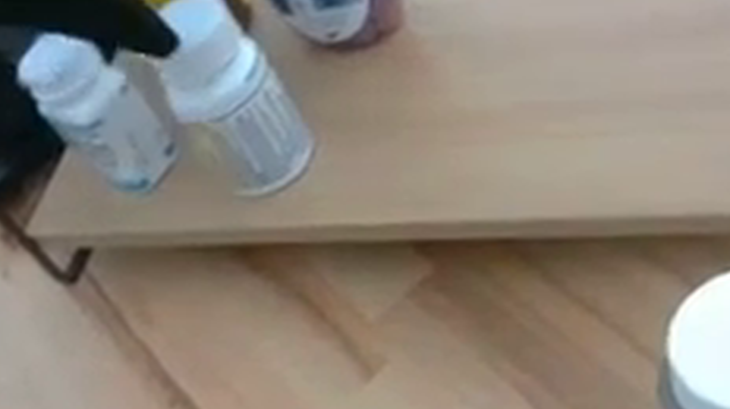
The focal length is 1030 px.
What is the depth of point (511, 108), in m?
0.480
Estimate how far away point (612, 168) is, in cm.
43.5
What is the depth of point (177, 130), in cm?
57.7
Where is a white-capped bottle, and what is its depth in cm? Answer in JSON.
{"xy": [92, 105], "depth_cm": 51.8}
